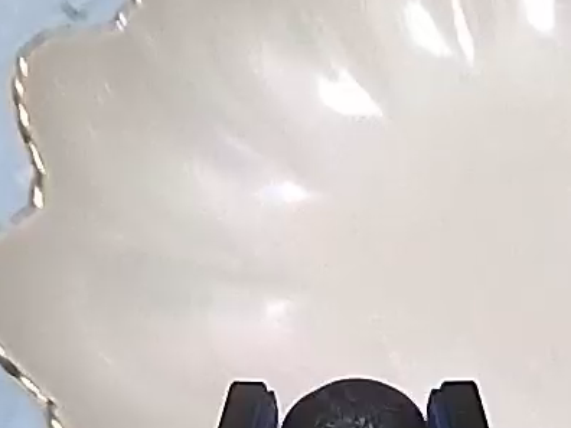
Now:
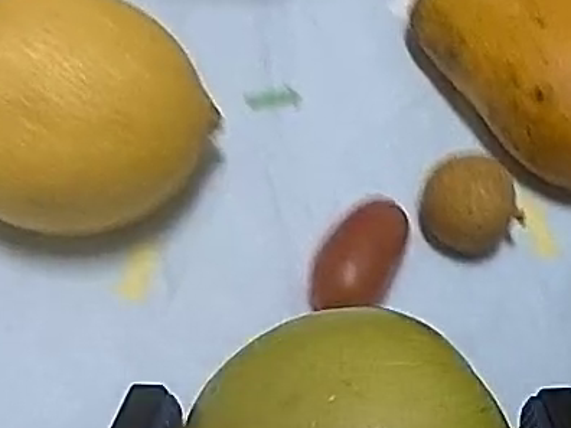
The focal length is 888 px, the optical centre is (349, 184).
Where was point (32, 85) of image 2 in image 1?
out of view
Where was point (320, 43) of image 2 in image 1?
out of view
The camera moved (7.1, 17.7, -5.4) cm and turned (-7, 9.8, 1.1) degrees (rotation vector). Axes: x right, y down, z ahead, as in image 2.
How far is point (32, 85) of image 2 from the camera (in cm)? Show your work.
Match in image 1: out of view, so can't triangulate
Estimated depth ≈ 16.2 cm
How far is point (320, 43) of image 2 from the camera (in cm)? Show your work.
Match in image 1: out of view, so can't triangulate
Estimated depth ≈ 23.3 cm
